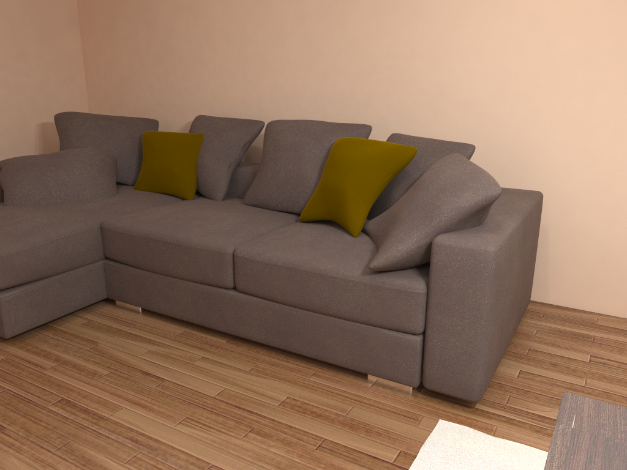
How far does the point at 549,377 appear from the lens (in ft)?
8.53

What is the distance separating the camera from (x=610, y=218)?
3.16m

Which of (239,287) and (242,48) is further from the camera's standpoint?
(242,48)

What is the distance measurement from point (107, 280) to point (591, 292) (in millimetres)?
2961

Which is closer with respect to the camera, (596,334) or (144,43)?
(596,334)

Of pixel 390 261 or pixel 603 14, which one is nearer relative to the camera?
pixel 390 261

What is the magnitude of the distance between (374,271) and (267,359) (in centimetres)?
77

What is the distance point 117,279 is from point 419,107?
7.22 feet

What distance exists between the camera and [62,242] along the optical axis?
9.98ft

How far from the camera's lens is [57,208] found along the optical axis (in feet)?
11.1

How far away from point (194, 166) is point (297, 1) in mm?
1374

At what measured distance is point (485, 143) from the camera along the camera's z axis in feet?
11.2

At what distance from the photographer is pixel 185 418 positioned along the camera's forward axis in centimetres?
228

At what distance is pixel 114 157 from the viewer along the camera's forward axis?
4052 millimetres

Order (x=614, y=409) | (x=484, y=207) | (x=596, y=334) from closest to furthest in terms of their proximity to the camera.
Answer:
(x=614, y=409)
(x=484, y=207)
(x=596, y=334)

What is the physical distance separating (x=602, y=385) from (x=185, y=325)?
2.18m

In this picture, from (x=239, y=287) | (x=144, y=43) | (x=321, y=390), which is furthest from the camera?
(x=144, y=43)

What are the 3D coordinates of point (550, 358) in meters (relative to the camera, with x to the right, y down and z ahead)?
(1.21, 0.63, 2.78)

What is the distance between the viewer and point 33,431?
86.5 inches

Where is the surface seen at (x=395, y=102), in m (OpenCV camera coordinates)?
(0.55, -0.89, 3.64)

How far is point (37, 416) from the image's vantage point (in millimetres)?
2294

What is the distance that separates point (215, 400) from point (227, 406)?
7 centimetres

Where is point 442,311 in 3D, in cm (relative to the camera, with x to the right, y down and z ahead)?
(54, 32, 226)
